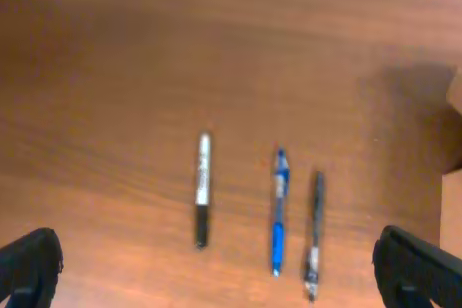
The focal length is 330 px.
Question: Taking the dark pen @ x=314, y=234 as reference, does the black marker @ x=201, y=189 lie to the right or left of it in the picture?
Answer: Left.

Question: Are the fingertips left or right of the blue pen @ x=279, y=211 from this viewpoint?
Answer: Left.

Question: Does a 40 centimeters forward stroke of the gripper leave the fingertips short of the dark pen @ x=314, y=234?
Answer: No.

Question: Is 20 centimeters forward too short, in the sense that the gripper's fingertips would stop short of the black marker @ x=201, y=189?
Answer: Yes.

